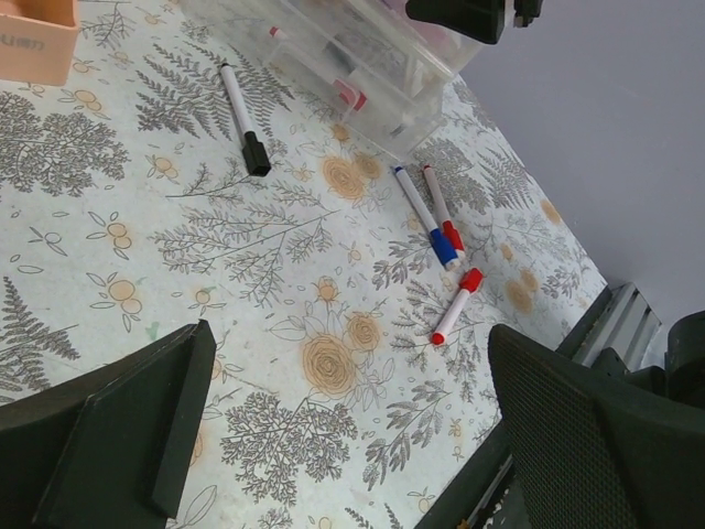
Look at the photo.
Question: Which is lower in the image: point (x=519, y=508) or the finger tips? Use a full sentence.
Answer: In the image, point (x=519, y=508) appears lower than the finger tips.

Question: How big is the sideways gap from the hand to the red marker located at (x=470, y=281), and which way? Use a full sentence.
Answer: The arm's lateral step to align the jaws with the red marker located at (x=470, y=281) is 10.6 cm right.

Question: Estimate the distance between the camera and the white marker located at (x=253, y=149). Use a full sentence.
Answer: The depth of the white marker located at (x=253, y=149) is 34.1 cm.

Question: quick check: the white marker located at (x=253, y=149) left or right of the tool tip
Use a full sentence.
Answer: In the photo, the white marker located at (x=253, y=149) is found to the left of the gripper.

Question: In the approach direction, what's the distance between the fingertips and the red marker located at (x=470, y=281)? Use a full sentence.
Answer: Projected onto the approach axis, the distance from the fingertips to the red marker located at (x=470, y=281) comes to 18.3 cm.

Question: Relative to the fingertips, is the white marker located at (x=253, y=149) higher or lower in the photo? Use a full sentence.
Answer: In the photo, the white marker located at (x=253, y=149) appears higher than the fingertips.

